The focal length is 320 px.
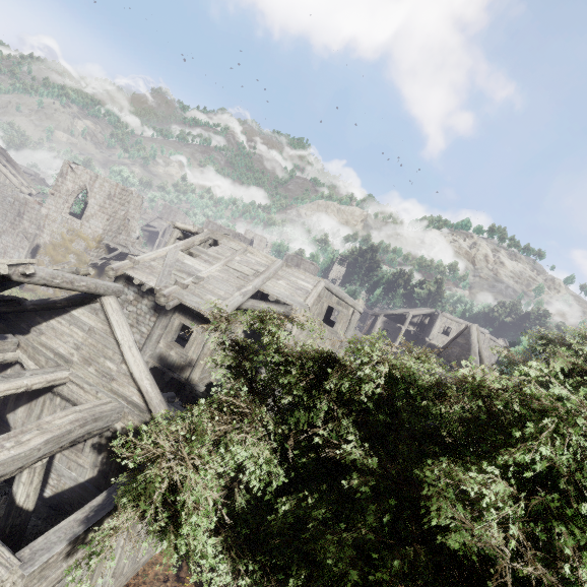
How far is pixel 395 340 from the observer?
3479 cm

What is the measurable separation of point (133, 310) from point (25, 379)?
511cm

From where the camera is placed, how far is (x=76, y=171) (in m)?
27.5

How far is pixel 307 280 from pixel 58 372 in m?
10.7

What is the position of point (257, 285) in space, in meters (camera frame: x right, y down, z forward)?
(-1.59, -0.35, 14.41)

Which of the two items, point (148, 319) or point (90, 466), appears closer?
point (90, 466)

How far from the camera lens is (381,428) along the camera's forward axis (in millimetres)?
5786

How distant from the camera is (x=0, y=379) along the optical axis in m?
8.26

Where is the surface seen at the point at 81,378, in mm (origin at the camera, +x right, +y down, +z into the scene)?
(-6303, 2518, 9731)

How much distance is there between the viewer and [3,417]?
10739 mm

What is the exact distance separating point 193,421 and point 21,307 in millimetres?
8903

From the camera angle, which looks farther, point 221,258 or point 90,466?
point 221,258

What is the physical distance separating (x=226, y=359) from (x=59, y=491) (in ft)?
27.3

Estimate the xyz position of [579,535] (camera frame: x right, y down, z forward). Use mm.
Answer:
(2355, 1992, 2734)

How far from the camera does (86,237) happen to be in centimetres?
2726

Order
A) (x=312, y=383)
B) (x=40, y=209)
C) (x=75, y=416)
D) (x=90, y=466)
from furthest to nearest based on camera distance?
(x=40, y=209) → (x=90, y=466) → (x=75, y=416) → (x=312, y=383)

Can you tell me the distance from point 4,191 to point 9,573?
137 ft

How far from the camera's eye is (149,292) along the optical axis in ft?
43.9

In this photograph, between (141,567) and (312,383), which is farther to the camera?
(141,567)

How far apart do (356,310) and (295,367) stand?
1095 cm

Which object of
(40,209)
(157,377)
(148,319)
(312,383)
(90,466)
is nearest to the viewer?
(312,383)

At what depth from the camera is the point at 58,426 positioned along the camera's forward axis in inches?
297

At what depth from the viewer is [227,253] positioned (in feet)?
54.5
